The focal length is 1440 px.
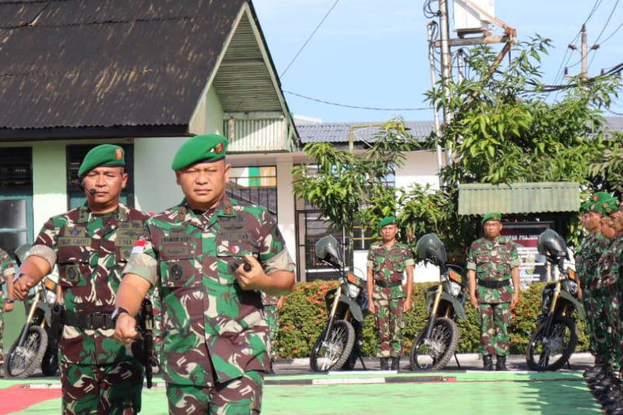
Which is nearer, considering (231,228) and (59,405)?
(231,228)

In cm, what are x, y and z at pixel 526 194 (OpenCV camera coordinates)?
(354, -21, 2354)

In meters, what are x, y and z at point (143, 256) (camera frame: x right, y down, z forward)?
(-0.81, 0.24, 6.99)

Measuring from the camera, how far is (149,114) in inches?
983

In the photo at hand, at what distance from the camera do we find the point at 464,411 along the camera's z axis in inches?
588

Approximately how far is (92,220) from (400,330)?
1327 centimetres

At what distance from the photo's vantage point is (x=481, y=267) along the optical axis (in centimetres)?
2012

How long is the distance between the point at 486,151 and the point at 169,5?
732cm

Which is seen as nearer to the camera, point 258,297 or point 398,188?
point 258,297

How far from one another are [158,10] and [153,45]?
61.9 inches

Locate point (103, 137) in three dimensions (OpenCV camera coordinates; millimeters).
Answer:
(-3644, -1223, 25453)

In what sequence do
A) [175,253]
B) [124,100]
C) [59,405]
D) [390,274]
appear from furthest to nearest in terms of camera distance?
1. [124,100]
2. [390,274]
3. [59,405]
4. [175,253]

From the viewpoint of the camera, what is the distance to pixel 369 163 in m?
28.6

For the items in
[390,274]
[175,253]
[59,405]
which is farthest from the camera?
[390,274]

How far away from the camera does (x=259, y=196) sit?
3516 cm

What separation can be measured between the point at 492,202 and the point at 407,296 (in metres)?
3.98

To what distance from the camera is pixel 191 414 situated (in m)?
6.79

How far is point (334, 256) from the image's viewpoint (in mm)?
20614

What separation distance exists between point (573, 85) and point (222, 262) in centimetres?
2202

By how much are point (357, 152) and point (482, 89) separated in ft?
11.5

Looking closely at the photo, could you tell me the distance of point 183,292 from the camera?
272 inches

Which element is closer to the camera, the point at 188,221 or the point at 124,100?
the point at 188,221

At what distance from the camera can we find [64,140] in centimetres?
2585
